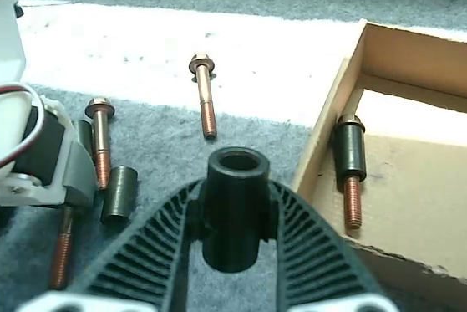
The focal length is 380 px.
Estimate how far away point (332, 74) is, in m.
0.30
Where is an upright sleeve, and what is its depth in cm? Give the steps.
Position in the image: (239, 218)
Opposite edges: (235, 146), (235, 272)
Span in pixels = 272 - 146 = 126 px
Actual span: about 3.8 cm
Depth = focal length * actual span / span in pixels = 380 * 3.8 / 126 = 11.5 cm
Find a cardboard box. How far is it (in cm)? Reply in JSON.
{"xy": [428, 63], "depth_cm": 26.5}
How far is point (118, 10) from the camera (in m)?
0.37
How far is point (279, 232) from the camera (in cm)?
9.8
